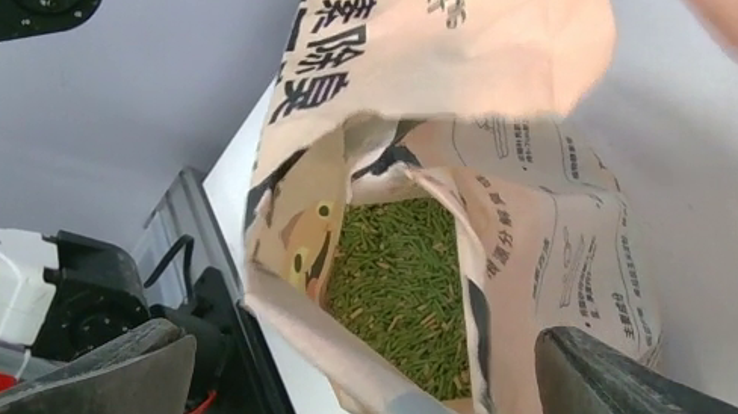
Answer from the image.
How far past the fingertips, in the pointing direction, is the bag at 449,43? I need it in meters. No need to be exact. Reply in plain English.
The approach depth from the fingertips to the bag at 449,43 is about 0.09 m.

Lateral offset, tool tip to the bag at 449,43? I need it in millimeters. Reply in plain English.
Compared with the fingertips, the bag at 449,43 sits off to the side by 25 mm right.

